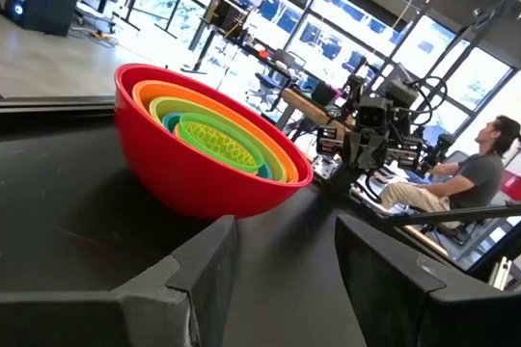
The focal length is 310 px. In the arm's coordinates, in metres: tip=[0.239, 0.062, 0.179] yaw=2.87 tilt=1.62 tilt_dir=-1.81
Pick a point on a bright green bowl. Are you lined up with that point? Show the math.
Bright green bowl: at (220, 143)
Spot straight below the gripper: below the image
Gap right in the image ≈ -0.037 m
Gap up in the image ≈ 0.337 m
Image right, in the arm's axes = (cos(yaw), sin(yaw)) = (cos(2.87), sin(2.87)) = (-0.963, 0.268)
Image up, in the arm's axes = (-sin(yaw), cos(yaw)) = (-0.268, -0.963)
Move = gap right · image right + gap up · image up = -0.037 · (-0.963, 0.268) + 0.337 · (-0.268, -0.963) = (-0.055, -0.334) m
Target = tip + move = (0.239, 0.062) + (-0.055, -0.334) = (0.184, -0.272) m
Length of the move = √((-0.055)² + (-0.334)²) = 0.338 m
Lined up (within 0.02 m)? 0.338 ≥ 0.02, so no
